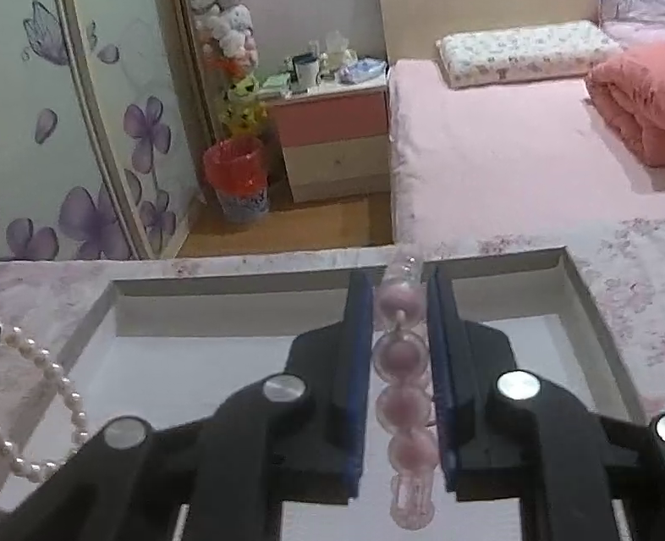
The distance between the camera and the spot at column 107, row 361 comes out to 35 centimeters.
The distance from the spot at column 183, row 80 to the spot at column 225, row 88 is 20 centimeters.
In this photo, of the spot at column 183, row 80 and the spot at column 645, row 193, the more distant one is the spot at column 183, row 80.
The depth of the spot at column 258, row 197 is 208 centimeters.
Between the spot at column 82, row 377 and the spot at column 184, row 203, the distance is 188 centimeters.
